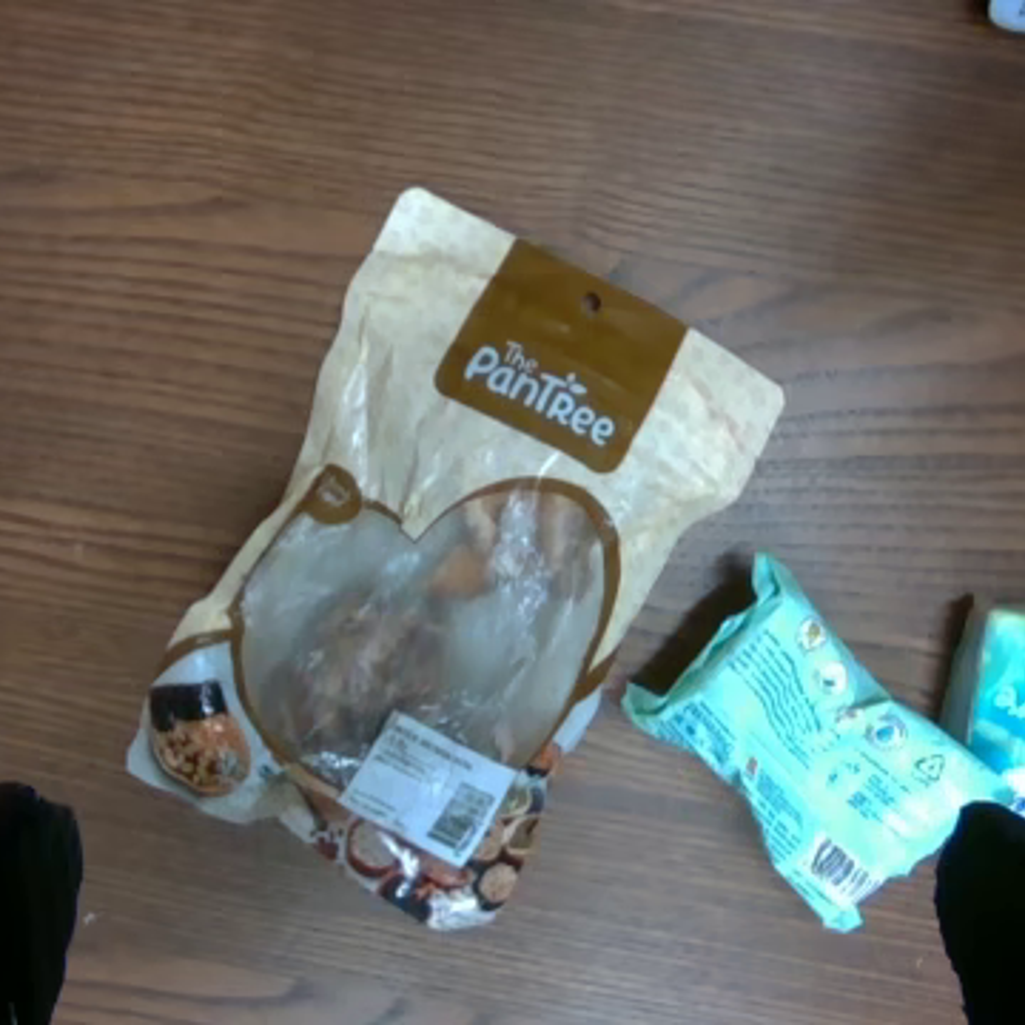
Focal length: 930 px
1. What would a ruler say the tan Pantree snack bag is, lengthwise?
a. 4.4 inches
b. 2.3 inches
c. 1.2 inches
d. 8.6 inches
d
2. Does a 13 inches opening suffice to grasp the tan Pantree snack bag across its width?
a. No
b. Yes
b
